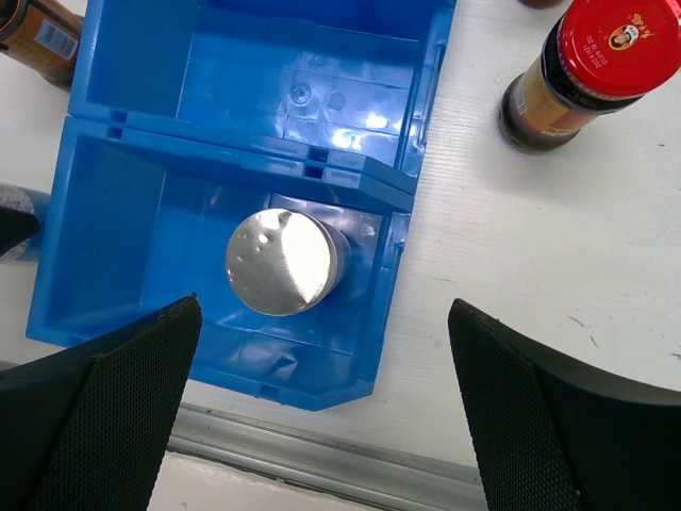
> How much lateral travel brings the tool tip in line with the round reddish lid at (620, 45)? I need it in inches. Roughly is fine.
right 6 in
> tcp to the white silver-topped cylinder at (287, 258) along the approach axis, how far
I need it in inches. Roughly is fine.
about 2 in
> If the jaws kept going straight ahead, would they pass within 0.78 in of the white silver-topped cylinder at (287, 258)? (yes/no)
no
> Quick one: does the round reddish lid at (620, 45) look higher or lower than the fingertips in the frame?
higher
